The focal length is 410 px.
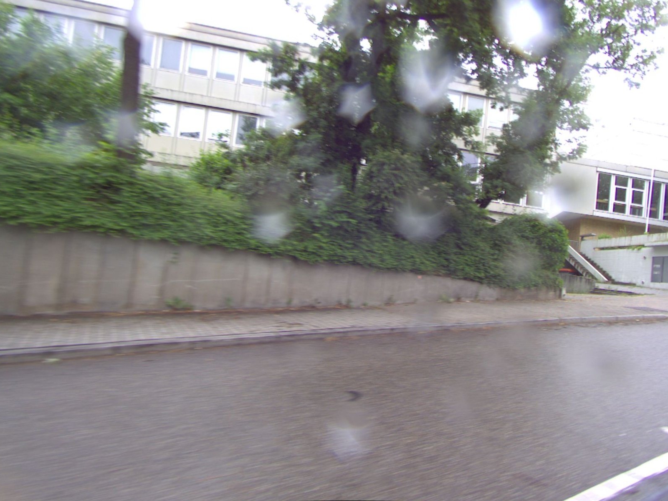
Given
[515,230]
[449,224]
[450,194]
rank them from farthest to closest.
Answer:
[515,230], [449,224], [450,194]

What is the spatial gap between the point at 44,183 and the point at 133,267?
185 cm

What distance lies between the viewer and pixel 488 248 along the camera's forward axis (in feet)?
41.0

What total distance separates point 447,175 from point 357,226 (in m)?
2.91

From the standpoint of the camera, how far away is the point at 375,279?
994 centimetres

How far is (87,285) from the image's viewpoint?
7.04 meters

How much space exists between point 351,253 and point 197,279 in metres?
3.43

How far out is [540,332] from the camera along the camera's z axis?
7.55 m

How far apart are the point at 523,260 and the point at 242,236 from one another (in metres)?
9.20

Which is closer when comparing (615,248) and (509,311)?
(509,311)

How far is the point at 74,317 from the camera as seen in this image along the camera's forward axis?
6.80m

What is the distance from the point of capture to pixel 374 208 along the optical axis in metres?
10.7

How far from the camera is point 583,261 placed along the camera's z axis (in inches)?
1089

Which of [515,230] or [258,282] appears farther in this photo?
[515,230]

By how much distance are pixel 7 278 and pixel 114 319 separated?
162 centimetres

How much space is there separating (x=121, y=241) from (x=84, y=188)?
3.80 feet

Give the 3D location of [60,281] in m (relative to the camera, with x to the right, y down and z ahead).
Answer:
(-4.42, 0.48, 6.88)

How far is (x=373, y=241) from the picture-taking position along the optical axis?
10.1 metres

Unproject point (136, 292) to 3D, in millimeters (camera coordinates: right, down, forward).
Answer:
(-3456, 715, 7369)

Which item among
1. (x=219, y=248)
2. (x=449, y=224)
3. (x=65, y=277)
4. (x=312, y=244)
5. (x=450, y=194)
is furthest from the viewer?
(x=449, y=224)

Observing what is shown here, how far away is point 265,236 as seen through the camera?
8530 mm

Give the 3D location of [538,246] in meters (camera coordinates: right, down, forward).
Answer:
(7.12, -0.11, 13.97)

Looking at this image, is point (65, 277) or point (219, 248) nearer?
point (65, 277)
